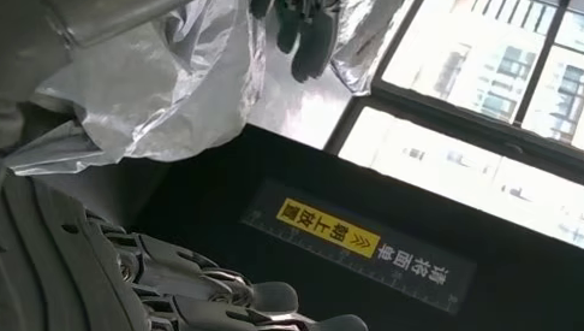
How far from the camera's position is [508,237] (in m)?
0.419

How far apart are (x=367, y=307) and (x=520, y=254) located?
0.136 m

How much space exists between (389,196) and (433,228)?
0.048m

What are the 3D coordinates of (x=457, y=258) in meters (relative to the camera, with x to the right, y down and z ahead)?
(0.139, 0.077, 0.418)

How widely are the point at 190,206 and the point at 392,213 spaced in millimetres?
184

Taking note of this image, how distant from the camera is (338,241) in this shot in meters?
0.443

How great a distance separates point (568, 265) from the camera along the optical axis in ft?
1.309

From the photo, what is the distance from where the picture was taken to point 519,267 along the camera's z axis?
1.329ft

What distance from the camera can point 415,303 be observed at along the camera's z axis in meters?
0.406

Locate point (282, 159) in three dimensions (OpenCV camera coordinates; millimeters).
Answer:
(-7, -5, 491)

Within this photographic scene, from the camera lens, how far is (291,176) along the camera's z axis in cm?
48.1

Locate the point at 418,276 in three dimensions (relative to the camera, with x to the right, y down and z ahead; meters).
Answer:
(0.106, 0.092, 0.416)

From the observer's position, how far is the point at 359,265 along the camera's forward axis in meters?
0.430

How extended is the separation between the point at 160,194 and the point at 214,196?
0.173ft

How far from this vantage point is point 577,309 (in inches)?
15.02

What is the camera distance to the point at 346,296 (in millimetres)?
419

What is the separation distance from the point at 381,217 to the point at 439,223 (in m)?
0.050

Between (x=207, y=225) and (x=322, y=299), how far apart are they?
0.413 ft
